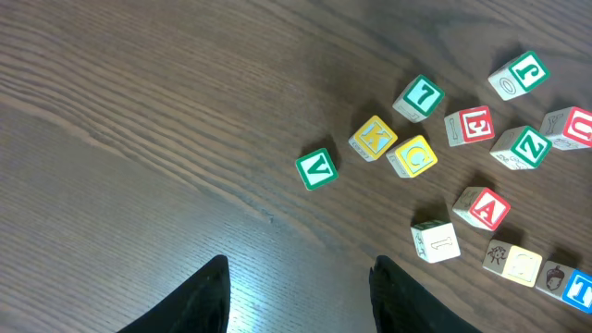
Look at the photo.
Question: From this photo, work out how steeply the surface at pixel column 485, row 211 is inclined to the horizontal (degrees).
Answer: 1

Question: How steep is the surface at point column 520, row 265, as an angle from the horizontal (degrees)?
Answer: 2

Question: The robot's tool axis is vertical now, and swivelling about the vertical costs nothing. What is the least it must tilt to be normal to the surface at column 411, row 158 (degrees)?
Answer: 2

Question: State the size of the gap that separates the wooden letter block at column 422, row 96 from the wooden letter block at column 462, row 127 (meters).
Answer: 0.02

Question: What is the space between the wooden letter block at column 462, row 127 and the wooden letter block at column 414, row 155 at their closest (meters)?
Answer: 0.03

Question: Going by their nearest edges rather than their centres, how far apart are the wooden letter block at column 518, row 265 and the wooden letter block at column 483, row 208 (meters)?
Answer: 0.02

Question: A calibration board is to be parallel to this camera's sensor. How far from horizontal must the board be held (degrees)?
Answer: 3

